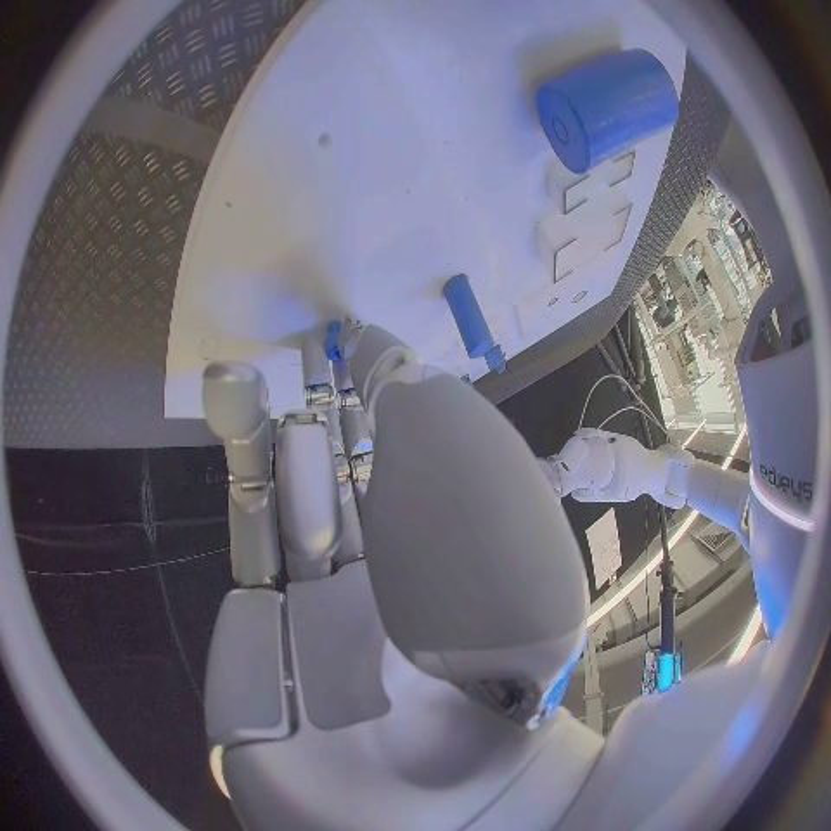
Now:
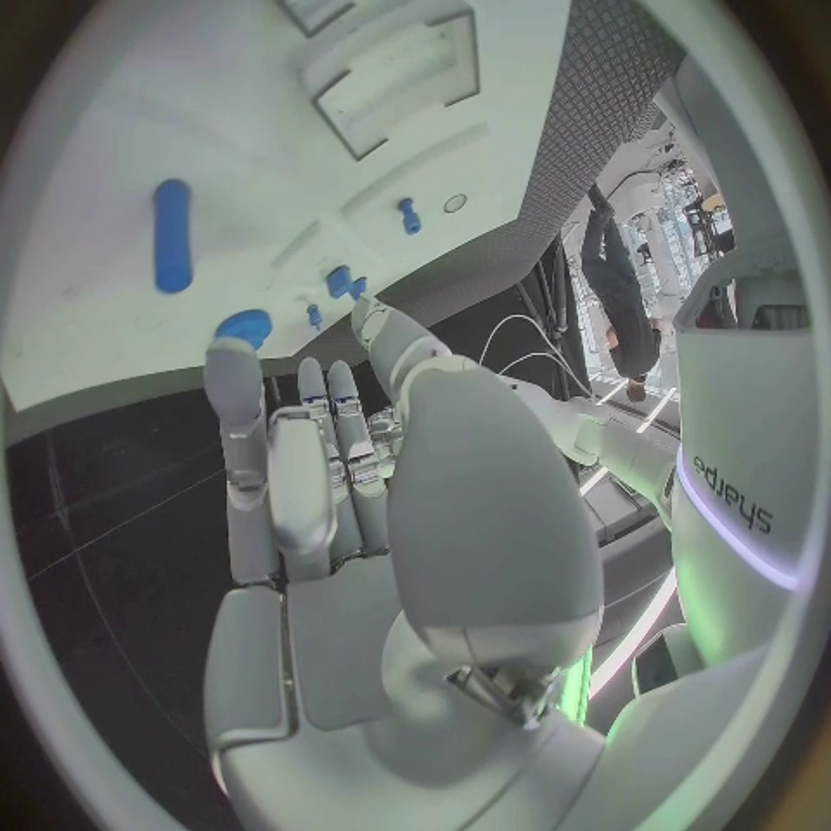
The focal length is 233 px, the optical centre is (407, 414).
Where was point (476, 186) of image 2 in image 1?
[593, 281]
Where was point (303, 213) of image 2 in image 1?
[498, 307]
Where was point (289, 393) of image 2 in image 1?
hidden
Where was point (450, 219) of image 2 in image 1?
[573, 306]
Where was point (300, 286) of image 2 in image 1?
[464, 359]
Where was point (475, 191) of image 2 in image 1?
[591, 285]
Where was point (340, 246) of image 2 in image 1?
[504, 330]
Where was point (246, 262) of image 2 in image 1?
[446, 337]
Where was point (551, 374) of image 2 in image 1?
[634, 427]
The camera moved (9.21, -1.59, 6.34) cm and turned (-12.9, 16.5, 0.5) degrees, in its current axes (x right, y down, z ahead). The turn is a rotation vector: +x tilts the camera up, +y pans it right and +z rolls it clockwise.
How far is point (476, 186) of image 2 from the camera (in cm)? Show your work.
In image 1: (593, 281)
Lens distortion: too large to triangulate
Estimated depth ≈ 15.8 cm
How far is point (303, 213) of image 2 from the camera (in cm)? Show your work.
In image 1: (498, 307)
Lens distortion: too large to triangulate
Estimated depth ≈ 12.0 cm
